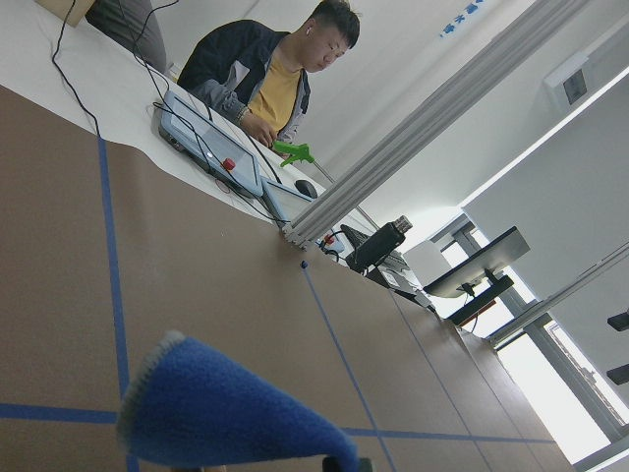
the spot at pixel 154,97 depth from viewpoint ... 1.136 metres
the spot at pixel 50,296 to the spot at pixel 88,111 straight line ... 0.581 metres
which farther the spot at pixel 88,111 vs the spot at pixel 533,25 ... The spot at pixel 88,111
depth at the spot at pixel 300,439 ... 0.166 metres
